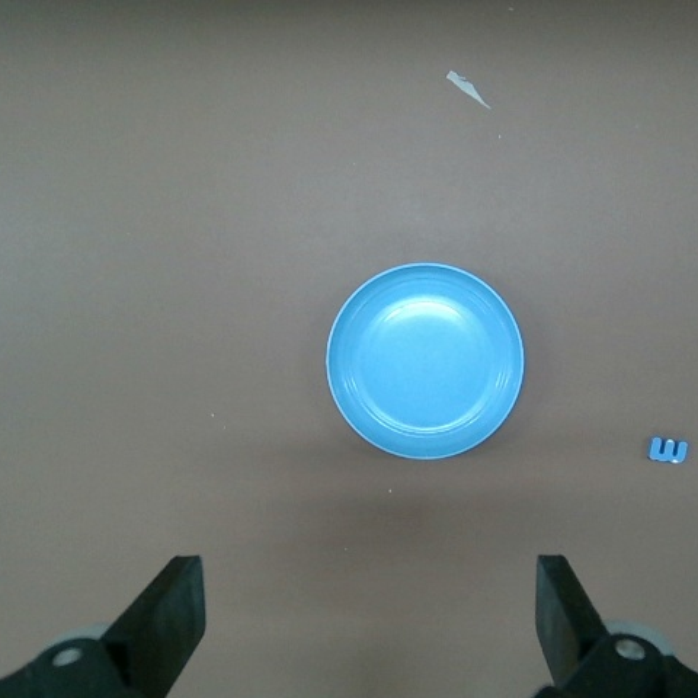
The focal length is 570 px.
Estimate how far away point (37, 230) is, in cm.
59.7
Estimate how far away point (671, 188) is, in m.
0.566
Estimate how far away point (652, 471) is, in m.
0.588
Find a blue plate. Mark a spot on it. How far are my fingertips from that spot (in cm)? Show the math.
Where the fingertips would meet: pixel (372, 568), depth ≈ 16.4 cm
Blue plate: pixel (423, 355), depth ≈ 58.3 cm
Ahead = object depth - fingertip depth = 58.3 - 16.4 = 41.9 cm
Right of the fingertips ≈ 2.7 cm
Down from the fingertips ≈ -6.2 cm
Distance = √(ahead² + right² + down²) = √(41.9² + 2.7² + (-6.2)²) = 42.4 cm
